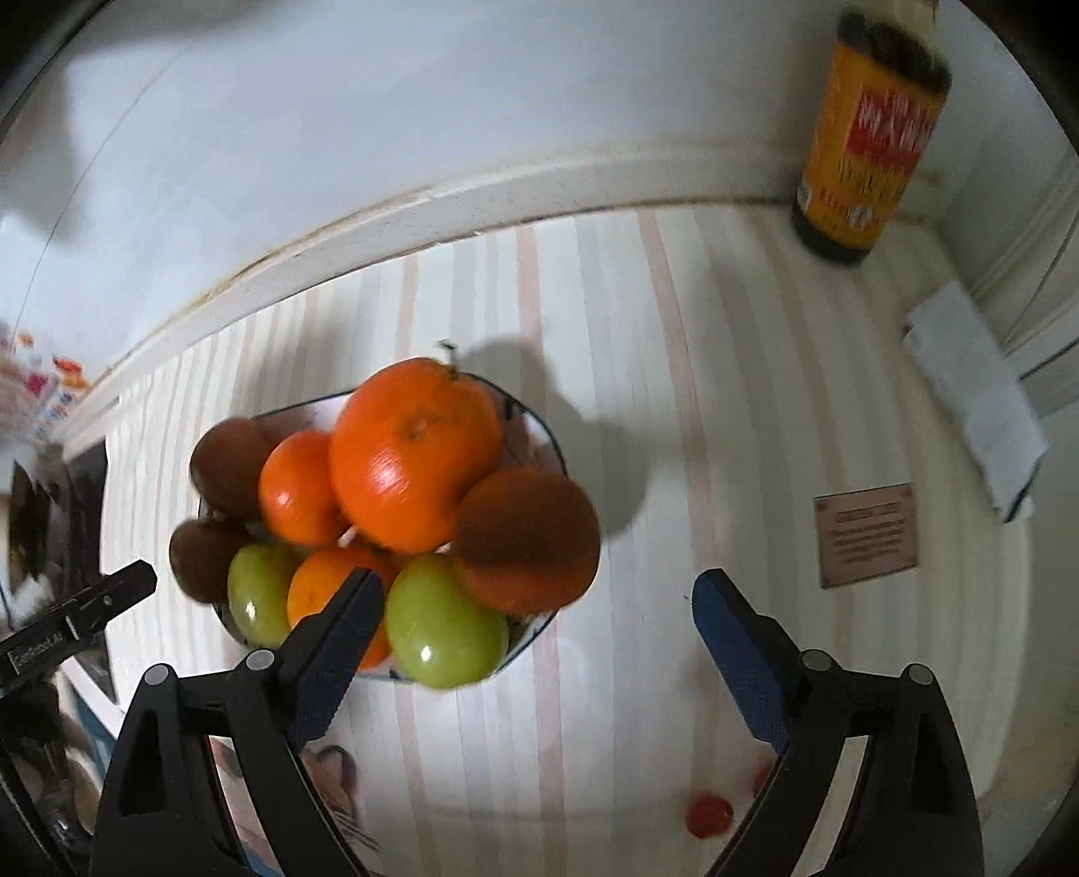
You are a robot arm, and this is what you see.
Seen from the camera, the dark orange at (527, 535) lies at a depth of 0.133 m.
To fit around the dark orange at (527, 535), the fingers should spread 0.051 m.
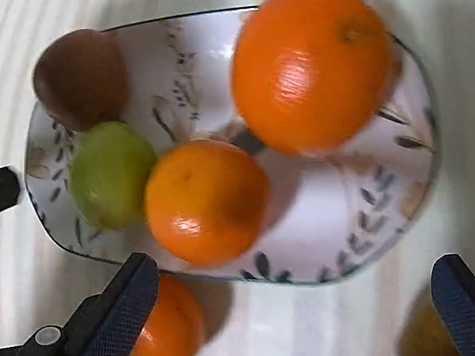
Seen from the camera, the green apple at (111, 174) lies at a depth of 0.177 m.
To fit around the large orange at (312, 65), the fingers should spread 0.079 m.
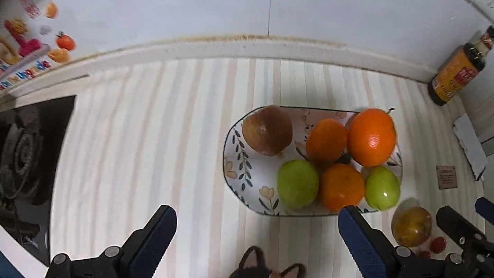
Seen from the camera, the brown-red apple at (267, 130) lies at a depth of 0.255 m.
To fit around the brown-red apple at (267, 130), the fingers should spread 0.064 m.
